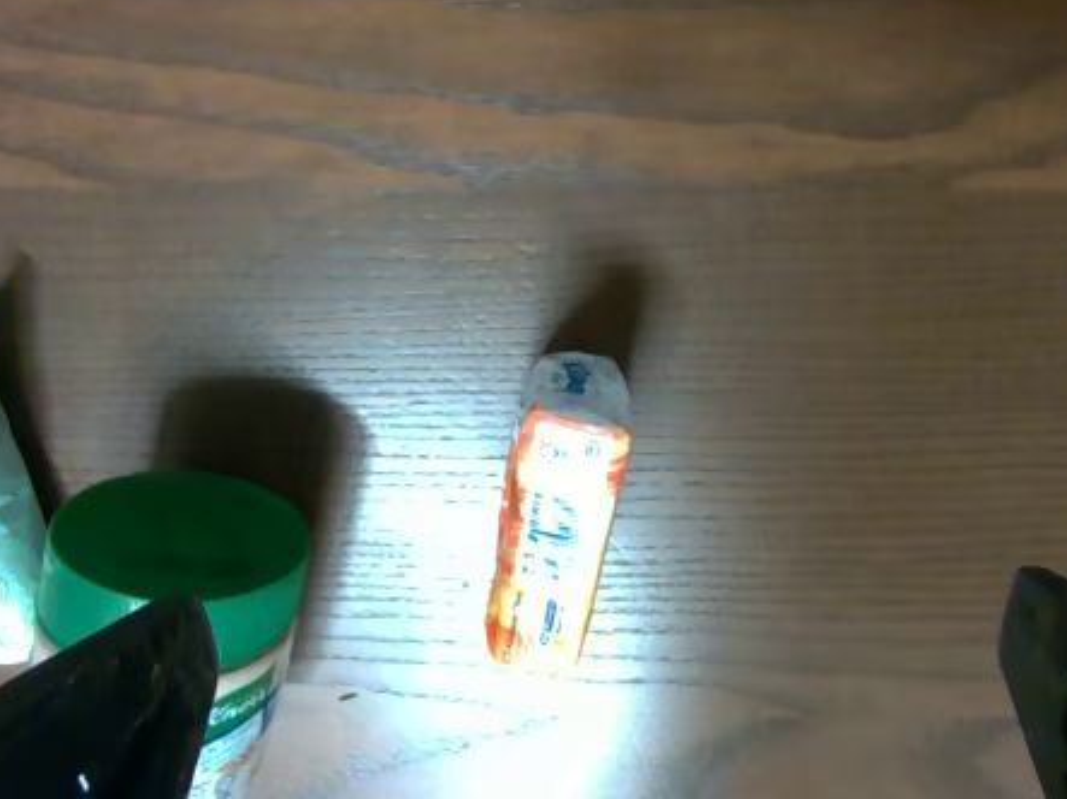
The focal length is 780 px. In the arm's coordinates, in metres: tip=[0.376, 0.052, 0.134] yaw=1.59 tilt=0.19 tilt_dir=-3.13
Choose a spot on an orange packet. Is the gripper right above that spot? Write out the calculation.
Orange packet: at (567, 463)
Going straight down, the gripper lands at: (590, 414)
Offset right in the picture: about -0.006 m
Offset up in the picture: about -0.011 m
Picture right, in the arm's axes = (cos(yaw), sin(yaw)) = (cos(1.59), sin(1.59)) = (-0.019, 1.000)
Picture up, in the arm's axes = (-sin(yaw), cos(yaw)) = (-1.000, -0.019)
Move = offset right * picture right + offset up * picture up = -0.006 * (-0.019, 1.000) + (-0.011) * (-1.000, -0.019) = (0.011, -0.006) m
New position = tip + move = (0.376, 0.052) + (0.011, -0.006) = (0.387, 0.046) m
Length of the move = sqrt(0.011^2 + (-0.006)^2) = 0.013 m
Lined up (within 0.02 m)? 0.013 < 0.02, so yes
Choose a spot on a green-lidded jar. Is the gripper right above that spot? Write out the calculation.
Green-lidded jar: at (167, 533)
Going straight down, the gripper lands at: (590, 414)
Offset right in the picture: about -0.115 m
Offset up in the picture: about -0.039 m
Picture right, in the arm's axes = (cos(yaw), sin(yaw)) = (cos(1.59), sin(1.59)) = (-0.019, 1.000)
Picture up, in the arm's axes = (-sin(yaw), cos(yaw)) = (-1.000, -0.019)
Move = offset right * picture right + offset up * picture up = -0.115 * (-0.019, 1.000) + (-0.039) * (-1.000, -0.019) = (0.041, -0.114) m
New position = tip + move = (0.376, 0.052) + (0.041, -0.114) = (0.417, -0.062) m
Length of the move = sqrt(0.041^2 + (-0.114)^2) = 0.121 m
Lined up (within 0.02 m)? 0.121 >= 0.02, so no
